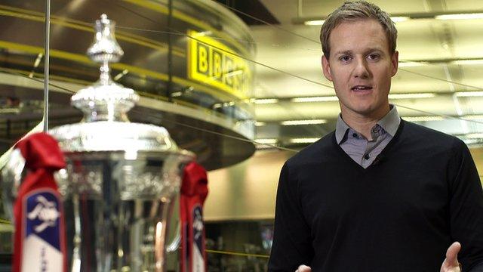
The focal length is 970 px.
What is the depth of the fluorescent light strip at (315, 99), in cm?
431.6
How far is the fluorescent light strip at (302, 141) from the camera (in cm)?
421.1
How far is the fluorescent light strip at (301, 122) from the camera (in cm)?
424.6
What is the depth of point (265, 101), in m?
4.262
